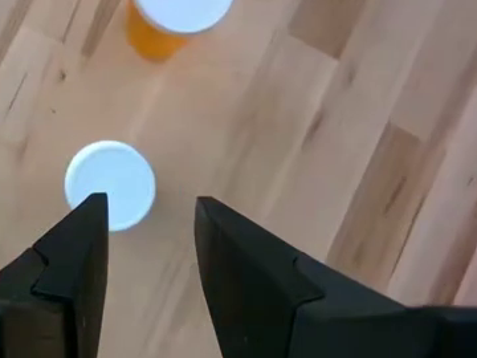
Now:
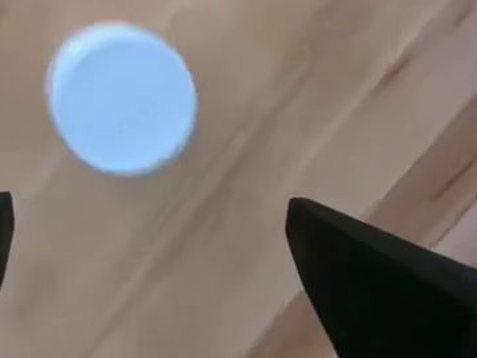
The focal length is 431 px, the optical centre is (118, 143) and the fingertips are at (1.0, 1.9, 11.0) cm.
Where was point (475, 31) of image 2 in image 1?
[364, 85]
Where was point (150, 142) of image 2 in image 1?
[131, 208]
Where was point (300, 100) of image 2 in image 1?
[251, 160]
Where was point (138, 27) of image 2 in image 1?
[114, 140]
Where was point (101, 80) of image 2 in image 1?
[93, 176]
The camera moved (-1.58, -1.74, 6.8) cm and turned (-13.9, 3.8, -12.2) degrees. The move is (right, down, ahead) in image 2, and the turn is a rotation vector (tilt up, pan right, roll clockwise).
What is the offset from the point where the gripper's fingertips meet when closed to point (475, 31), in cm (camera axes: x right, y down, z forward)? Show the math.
In image 1: (364, 85)
Lens distortion: small
Corrected for the turn = (364, 85) rotated by (13.9, -3.8, 12.2) degrees = (356, 31)
Disparity in x = 356 - 475 = -119 px
Pixels from centre = 356 - 118 = 238 px
Depth = (focal length * move right - pixels from centre * move ahead) / disparity = (431 * (-1.58) - 238 * 6.8) / (-119) = (-680.98 - 1618.4) / (-119) = -2299.38 / (-119) = 19.3 cm
Right of the camera ≈ 16.2 cm
Down from the camera ≈ -5.1 cm
Offset = (right, down, depth) - fingertips = (16.2, -5.1, 19.3) - (1.0, 1.9, 11.0) = (15.2, -7.0, 8.3) cm
Between the fingers? no
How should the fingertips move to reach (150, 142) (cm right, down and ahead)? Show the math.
In image 1: (131, 208)
Lens distortion: small
Corrected for the turn = (131, 208) rotated by (13.9, -3.8, 12.2) degrees = (100, 102)
Disparity in x = 100 - 150 = -50 px
Pixels from centre = 100 - 118 = -18 px
Depth = (focal length * move right - pixels from centre * move ahead) / disparity = (431 * (-1.58) - (-18) * 6.8) / (-50) = (-680.98 - (-122.4)) / (-50) = -558.58 / (-50) = 11.2 cm
Right of the camera = (x - centre x) * depth / focal length = (150 - 118) * 11.2 / 431 = 0.8 cm
Down from the camera = (y - centre y) * depth / focal length = (142 - 143) * 11.2 / 431 = 0.0 cm
Offset = (right, down, depth) - fingertips = (0.8, 0.0, 11.2) - (1.0, 1.9, 11.0) = (-0.2, -1.9, 0.2) cm
Between the fingers? maybe
